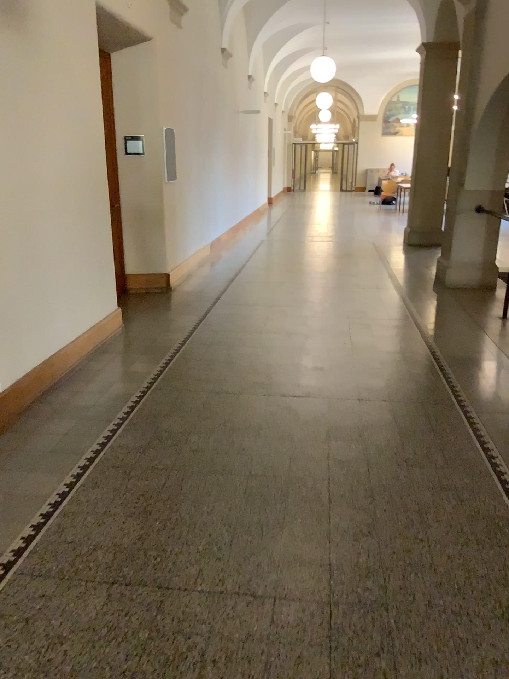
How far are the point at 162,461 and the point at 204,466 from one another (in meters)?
0.23

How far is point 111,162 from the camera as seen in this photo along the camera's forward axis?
4.90 m

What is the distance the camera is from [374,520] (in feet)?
8.14

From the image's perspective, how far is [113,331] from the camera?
16.2ft

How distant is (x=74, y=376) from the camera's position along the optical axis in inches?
159

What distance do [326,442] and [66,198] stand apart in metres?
2.47

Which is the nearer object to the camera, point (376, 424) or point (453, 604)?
point (453, 604)

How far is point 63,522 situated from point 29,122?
93.4 inches

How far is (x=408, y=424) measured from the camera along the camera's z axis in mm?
3354

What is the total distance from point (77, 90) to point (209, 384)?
92.5 inches

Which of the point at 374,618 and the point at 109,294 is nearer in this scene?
the point at 374,618

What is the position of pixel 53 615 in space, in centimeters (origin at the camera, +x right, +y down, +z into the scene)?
(-69, 98, 196)

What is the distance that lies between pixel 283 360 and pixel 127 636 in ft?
8.83

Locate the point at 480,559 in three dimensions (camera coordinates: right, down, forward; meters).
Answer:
(0.89, 0.89, 2.22)

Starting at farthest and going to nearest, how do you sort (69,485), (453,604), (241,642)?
(69,485)
(453,604)
(241,642)

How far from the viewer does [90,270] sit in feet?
14.7

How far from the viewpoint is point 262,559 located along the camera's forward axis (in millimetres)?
2238

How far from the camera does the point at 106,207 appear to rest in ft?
15.9

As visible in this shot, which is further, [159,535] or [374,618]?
[159,535]

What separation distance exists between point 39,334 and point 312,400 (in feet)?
5.97

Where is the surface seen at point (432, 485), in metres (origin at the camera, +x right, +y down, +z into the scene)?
(0.86, 0.74, 2.73)

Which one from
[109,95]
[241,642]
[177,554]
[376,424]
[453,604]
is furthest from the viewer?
[109,95]

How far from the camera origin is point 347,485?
274 cm
